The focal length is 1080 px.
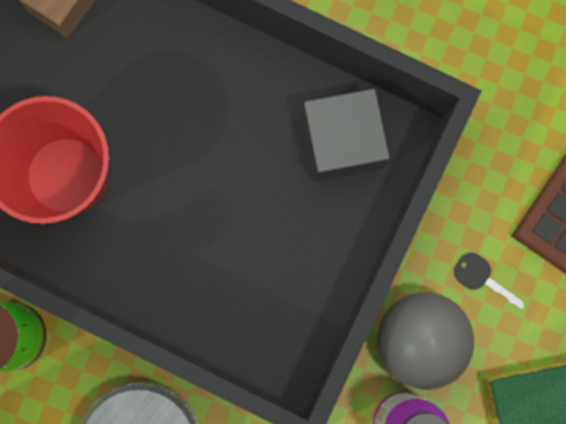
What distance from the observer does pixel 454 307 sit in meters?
0.737

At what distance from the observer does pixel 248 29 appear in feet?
2.635

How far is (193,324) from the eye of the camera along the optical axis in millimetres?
780

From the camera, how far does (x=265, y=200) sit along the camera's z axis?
0.790 meters

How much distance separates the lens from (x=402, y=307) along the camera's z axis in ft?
2.416

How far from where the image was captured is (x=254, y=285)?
78.3cm

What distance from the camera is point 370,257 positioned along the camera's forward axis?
786 mm
